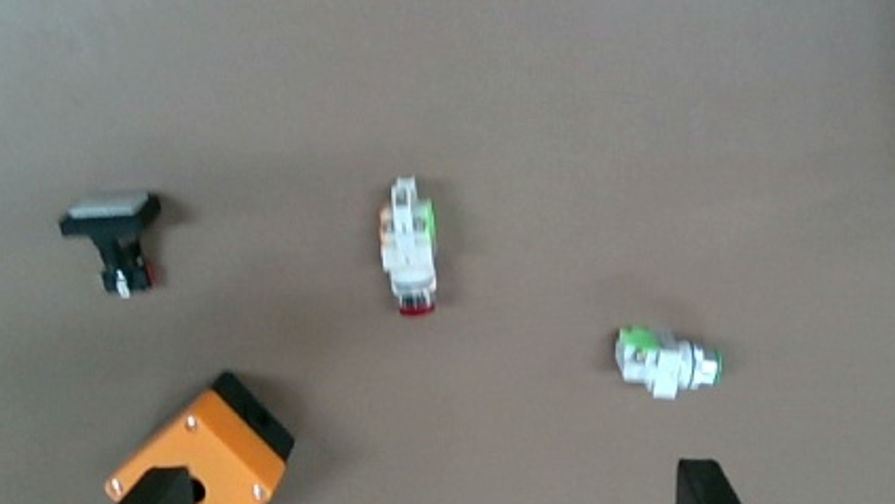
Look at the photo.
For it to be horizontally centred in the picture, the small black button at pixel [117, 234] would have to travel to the right.
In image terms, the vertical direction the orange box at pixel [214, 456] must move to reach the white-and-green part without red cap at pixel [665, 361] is up.
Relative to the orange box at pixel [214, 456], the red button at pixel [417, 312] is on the right in the image.
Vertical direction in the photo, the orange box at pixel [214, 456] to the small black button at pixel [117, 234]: up.
